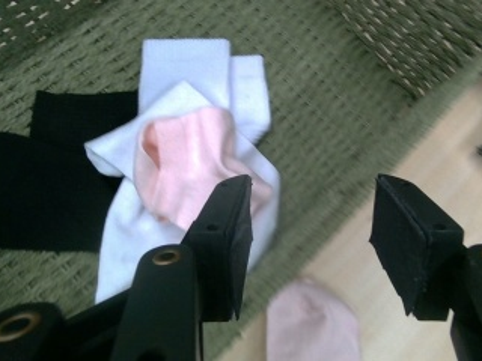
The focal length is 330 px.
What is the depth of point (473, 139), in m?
0.330
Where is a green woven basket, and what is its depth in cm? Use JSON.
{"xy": [374, 60], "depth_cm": 31.3}
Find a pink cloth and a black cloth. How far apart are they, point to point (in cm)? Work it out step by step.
Pink cloth: at (184, 154), depth ≈ 21.3 cm
Black cloth: at (38, 194), depth ≈ 22.7 cm
Difference in the image plane ≈ 11.1 cm
Depth difference = 22.7 - 21.3 = 1.4 cm
Total distance = √(difference in the image plane² + depth difference²) = √(11.1² + 1.4²) = 11.2 cm
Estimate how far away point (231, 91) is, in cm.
27.0
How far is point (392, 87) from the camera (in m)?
0.314
